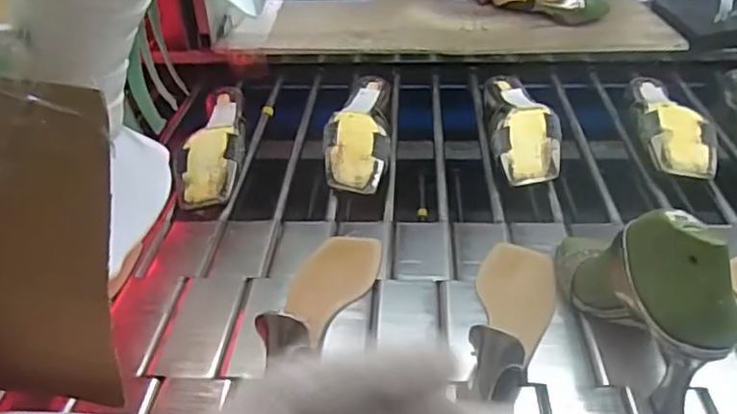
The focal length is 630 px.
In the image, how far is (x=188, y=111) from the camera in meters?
0.950

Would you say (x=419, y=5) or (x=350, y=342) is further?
(x=419, y=5)

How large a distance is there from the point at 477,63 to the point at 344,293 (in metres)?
0.596

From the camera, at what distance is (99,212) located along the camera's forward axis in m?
0.393

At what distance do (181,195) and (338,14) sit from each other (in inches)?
20.71

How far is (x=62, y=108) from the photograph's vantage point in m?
0.371

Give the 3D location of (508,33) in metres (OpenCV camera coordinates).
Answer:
(0.233, -0.288, 1.046)

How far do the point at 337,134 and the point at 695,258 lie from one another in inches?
17.41

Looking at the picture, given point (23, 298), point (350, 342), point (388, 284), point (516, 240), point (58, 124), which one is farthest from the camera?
point (516, 240)

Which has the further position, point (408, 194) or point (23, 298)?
point (408, 194)

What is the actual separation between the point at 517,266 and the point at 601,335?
105 mm

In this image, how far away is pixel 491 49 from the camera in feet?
3.344

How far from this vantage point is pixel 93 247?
398mm

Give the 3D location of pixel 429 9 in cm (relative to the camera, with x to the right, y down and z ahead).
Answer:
(10.8, -35.0, 111.4)

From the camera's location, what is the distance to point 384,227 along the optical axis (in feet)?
2.295

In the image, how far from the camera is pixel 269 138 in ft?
2.966

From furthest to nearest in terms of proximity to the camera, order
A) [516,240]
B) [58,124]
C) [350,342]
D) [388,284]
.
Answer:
[516,240], [388,284], [350,342], [58,124]

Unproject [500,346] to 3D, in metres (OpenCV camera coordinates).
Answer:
(0.101, 0.106, 0.482)

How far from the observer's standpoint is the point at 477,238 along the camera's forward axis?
0.683 m

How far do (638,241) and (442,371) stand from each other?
14.54 inches

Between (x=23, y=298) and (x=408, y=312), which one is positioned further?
(x=408, y=312)

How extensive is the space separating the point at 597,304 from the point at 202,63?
717 mm

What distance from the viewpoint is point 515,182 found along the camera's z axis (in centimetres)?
74.5
